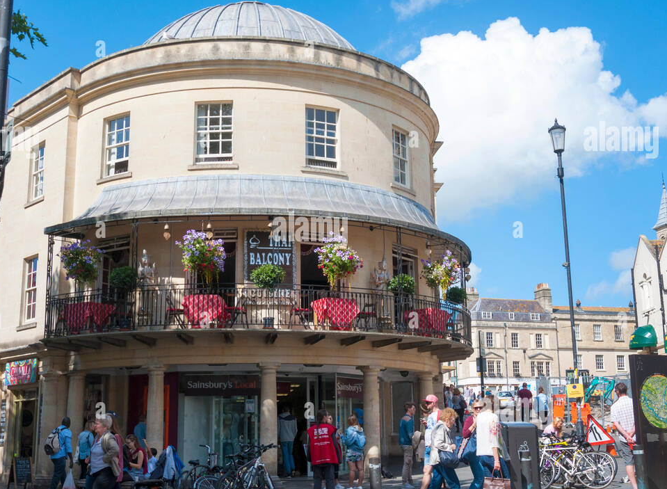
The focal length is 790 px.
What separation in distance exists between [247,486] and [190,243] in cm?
671

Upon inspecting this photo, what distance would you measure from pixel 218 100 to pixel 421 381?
9728mm

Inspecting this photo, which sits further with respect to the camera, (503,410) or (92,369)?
(503,410)

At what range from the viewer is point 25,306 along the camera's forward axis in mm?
23526

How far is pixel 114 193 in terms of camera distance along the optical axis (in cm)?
2100

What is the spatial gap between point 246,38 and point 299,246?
5.81 m

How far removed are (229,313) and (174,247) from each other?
267 centimetres

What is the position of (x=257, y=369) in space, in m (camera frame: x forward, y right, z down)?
(20.18, -1.95, 3.19)

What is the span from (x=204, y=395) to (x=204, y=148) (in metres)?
6.53

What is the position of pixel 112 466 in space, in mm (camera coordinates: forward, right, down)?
(10920, -3098, 3106)

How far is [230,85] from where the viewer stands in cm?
2119

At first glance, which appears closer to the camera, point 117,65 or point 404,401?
point 117,65

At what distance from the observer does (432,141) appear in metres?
26.4

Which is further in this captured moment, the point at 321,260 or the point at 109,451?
the point at 321,260

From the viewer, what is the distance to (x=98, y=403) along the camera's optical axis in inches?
825

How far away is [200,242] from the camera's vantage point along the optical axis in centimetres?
1855

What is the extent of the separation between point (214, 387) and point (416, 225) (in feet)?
21.8

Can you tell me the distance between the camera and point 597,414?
39780 millimetres

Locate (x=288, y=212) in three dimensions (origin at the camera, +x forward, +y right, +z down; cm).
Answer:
(1900, -109, -77)

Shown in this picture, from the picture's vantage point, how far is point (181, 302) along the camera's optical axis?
19167mm

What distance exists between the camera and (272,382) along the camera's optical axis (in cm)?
1925

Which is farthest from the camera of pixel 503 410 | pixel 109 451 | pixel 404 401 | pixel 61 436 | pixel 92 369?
pixel 503 410

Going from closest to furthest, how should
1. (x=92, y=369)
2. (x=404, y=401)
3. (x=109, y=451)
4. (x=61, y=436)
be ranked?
(x=109, y=451)
(x=61, y=436)
(x=92, y=369)
(x=404, y=401)
